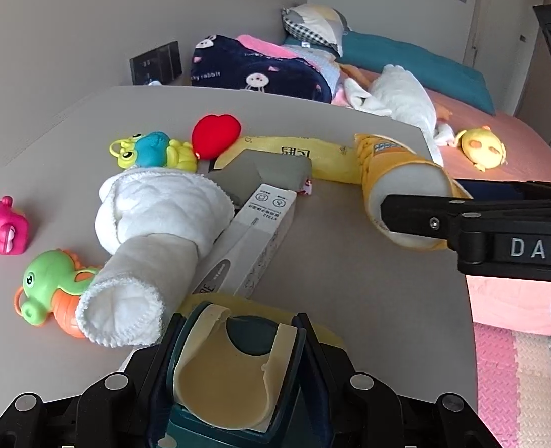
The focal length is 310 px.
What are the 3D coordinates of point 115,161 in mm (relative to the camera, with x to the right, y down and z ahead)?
(-154, -65, 272)

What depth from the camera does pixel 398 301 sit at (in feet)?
0.61

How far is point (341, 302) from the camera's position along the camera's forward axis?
0.18m

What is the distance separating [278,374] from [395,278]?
0.14m

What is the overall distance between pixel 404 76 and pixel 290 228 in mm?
1164

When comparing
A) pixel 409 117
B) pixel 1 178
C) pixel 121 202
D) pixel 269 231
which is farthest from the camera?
pixel 409 117

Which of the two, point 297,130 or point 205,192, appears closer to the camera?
point 205,192

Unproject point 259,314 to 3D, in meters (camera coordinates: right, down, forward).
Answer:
(-0.006, 0.039, 0.130)

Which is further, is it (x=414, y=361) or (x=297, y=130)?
(x=297, y=130)

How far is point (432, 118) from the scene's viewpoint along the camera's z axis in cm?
96.9

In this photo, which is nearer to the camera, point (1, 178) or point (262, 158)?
point (262, 158)

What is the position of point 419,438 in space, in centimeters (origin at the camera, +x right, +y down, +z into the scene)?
(4.0, 5.4, 6.0)

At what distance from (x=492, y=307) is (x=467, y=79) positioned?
1440 millimetres

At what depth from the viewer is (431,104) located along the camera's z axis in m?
1.01

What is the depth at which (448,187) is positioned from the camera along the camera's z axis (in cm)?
12.8

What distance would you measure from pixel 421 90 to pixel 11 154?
1238mm

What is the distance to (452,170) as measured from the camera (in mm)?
887

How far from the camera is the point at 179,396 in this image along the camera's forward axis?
2.78 inches

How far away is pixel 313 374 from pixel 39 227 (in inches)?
9.38

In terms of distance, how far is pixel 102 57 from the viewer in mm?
390

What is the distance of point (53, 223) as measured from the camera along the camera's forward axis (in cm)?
20.4

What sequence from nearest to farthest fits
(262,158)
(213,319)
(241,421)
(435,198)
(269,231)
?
(241,421) < (213,319) < (435,198) < (269,231) < (262,158)

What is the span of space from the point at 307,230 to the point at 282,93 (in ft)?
1.38
